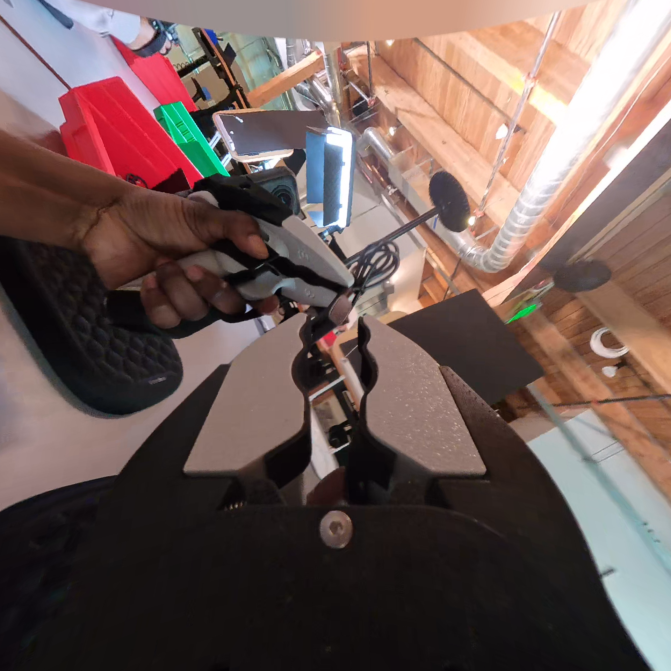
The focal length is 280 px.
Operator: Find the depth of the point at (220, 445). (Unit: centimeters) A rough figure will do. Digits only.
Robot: 7
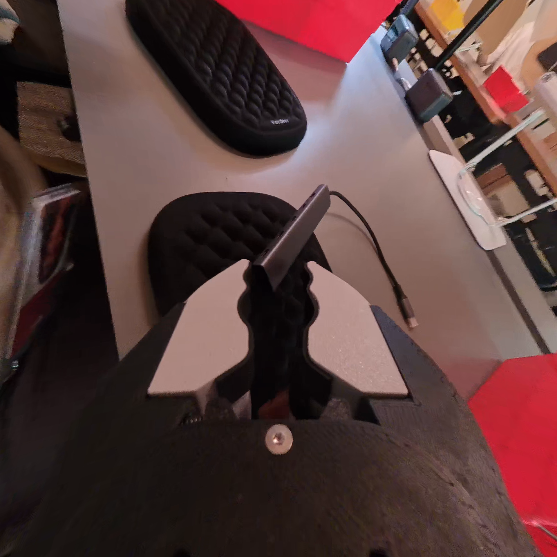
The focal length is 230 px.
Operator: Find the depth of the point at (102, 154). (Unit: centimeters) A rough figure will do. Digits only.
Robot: 15
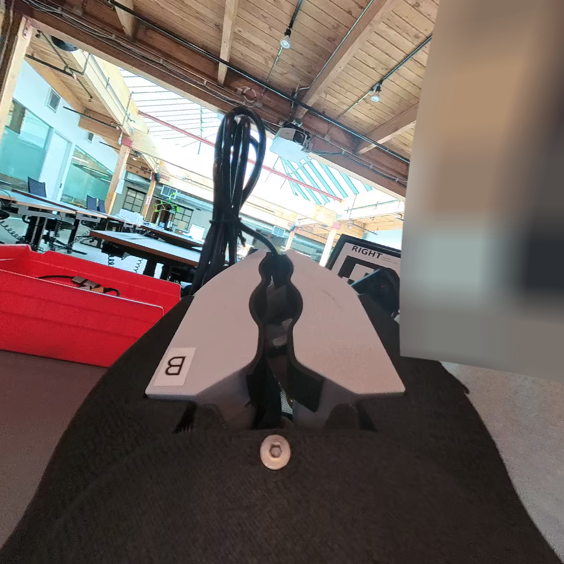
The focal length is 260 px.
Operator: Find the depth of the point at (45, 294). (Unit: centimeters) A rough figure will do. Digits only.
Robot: 32
